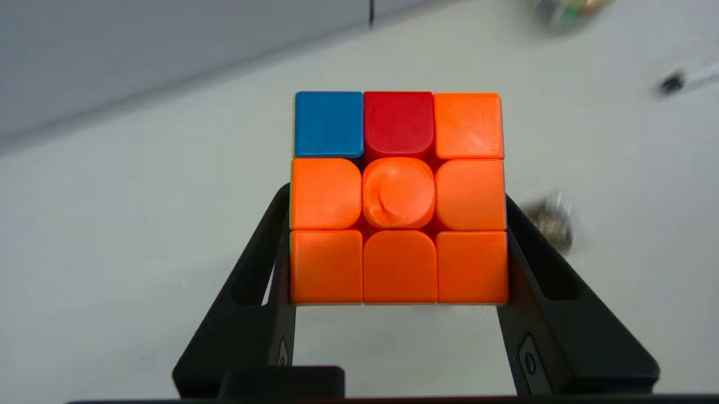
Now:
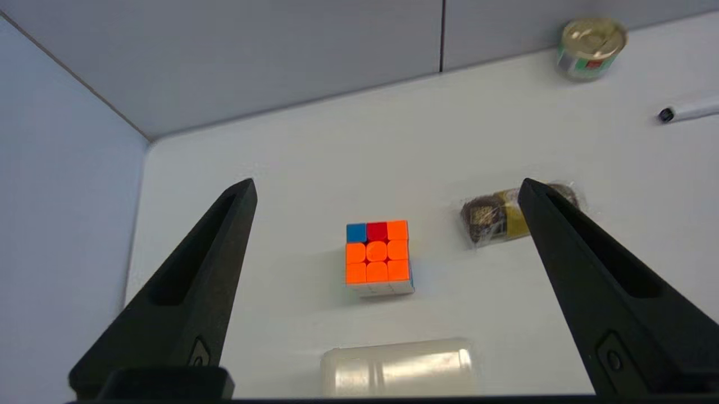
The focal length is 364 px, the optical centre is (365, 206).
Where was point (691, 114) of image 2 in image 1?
[705, 79]
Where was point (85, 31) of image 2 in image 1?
out of view
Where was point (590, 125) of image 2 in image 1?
[579, 102]
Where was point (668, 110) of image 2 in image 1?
[675, 75]
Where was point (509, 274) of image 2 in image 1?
[490, 327]
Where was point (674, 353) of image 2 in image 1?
on the gripper
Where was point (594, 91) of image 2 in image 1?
[582, 48]
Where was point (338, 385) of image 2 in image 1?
out of view
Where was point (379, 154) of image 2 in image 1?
hidden
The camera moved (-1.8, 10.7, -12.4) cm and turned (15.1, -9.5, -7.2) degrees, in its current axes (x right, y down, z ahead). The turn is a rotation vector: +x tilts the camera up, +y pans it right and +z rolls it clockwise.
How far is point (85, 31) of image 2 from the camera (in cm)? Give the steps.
In image 1: out of view, so can't triangulate
Depth by eye: about 34.7 cm
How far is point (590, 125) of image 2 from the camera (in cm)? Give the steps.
In image 1: (579, 102)
Lens distortion: small
With the camera's turn undone = (579, 102) rotated by (-15.1, 9.5, 7.2) degrees = (668, 228)
Disparity in y = 228 - 125 = 103 px
Pixels from centre = 228 - 206 = 22 px
Depth = (focal length * move down - pixels from centre * move ahead) / disparity = (364 * 10.7 - 22 * (-12.4)) / 103 = (3894.8 - (-272.8)) / 103 = 4167.6 / 103 = 40.5 cm
